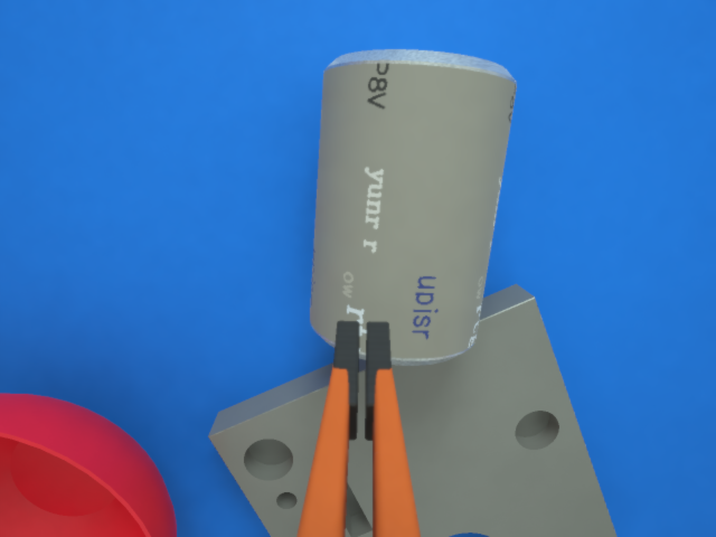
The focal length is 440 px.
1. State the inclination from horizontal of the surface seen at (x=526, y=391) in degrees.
0
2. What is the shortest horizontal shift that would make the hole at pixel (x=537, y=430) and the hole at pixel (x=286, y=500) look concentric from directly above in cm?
13.9
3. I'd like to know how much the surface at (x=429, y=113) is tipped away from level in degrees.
4
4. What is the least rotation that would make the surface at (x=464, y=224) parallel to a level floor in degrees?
26
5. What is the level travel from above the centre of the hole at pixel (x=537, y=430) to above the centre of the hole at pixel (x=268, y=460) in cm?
14.3
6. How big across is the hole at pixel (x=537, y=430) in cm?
2.4
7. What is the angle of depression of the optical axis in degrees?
75
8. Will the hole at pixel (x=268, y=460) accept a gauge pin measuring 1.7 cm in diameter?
Yes
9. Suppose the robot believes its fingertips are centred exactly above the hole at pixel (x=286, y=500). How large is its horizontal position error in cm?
13.0
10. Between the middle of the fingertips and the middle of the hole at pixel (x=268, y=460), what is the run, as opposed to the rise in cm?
10.8
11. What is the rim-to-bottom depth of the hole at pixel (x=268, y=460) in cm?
1.2
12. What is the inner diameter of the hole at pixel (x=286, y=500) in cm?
1.1
